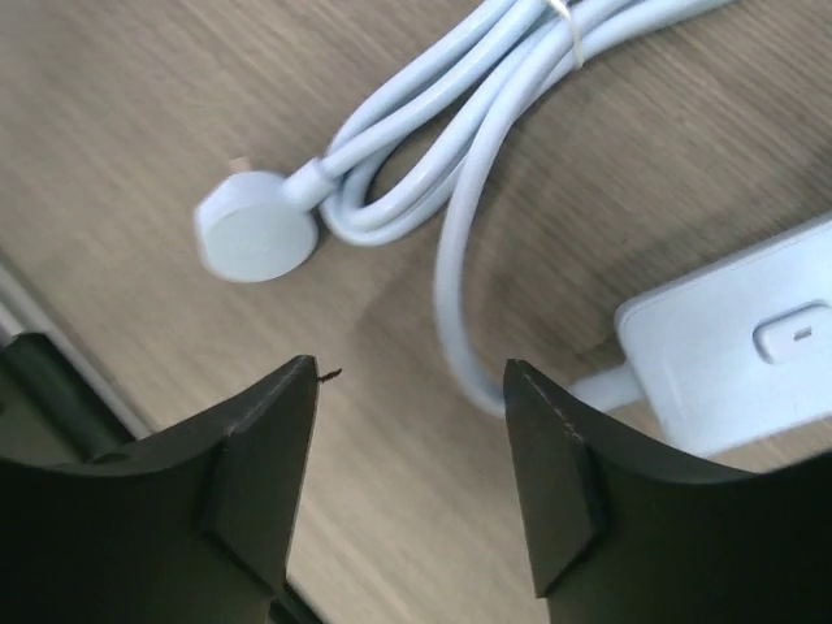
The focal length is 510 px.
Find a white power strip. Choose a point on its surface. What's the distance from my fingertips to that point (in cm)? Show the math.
Where the fingertips would meet: at (408, 373), depth ≈ 14.9 cm
White power strip: at (726, 345), depth ≈ 12.5 cm
Ahead = object depth - fingertip depth = 12.5 - 14.9 = -2.4 cm
Right of the fingertips ≈ 7.9 cm
Down from the fingertips ≈ -1.0 cm
Straight-line distance = sqrt(ahead^2 + right^2 + down^2) = sqrt((-2.4)^2 + 7.9^2 + (-1.0)^2) = 8.3 cm
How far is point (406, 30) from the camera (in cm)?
16.8
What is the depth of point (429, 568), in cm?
18.2
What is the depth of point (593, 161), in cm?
15.6
